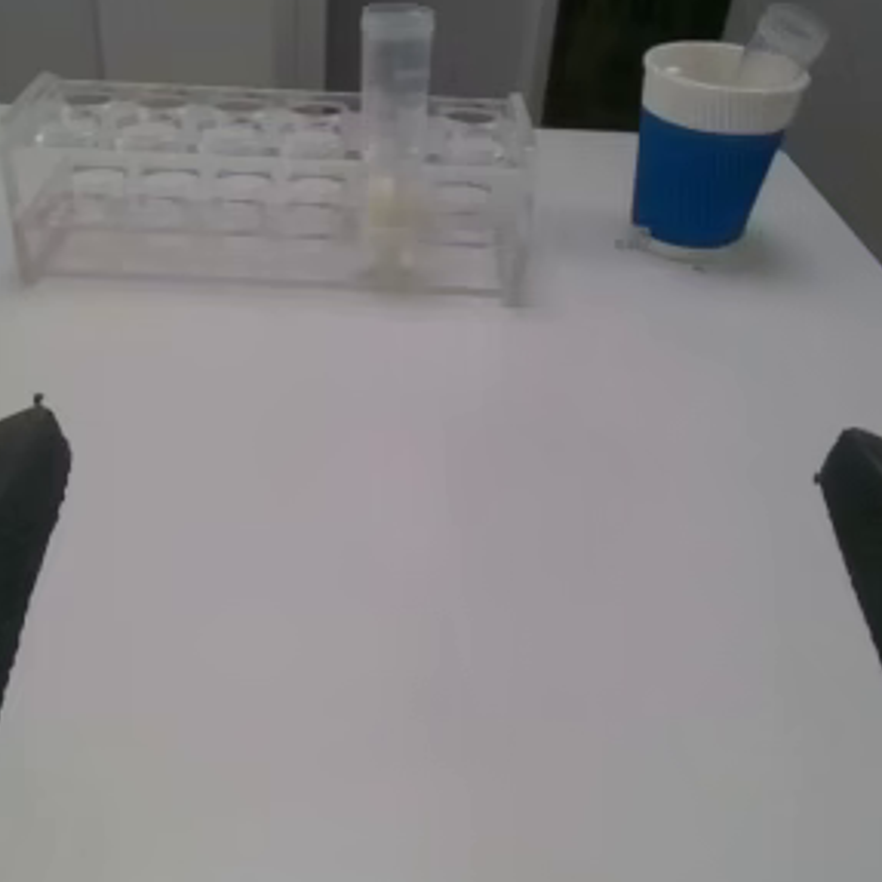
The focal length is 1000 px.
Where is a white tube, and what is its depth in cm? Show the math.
Position in the image: (394, 133)
Edge pixels: (396, 4), (396, 287)
Span in the image = 287 − 4 = 283 px
Physical span ≈ 12.2 cm
Distance = focal length × physical span ÷ span in the image = 1000 × 12.2 ÷ 283 = 43.1 cm
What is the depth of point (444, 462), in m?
0.37
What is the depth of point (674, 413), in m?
0.40
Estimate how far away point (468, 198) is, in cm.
47.0
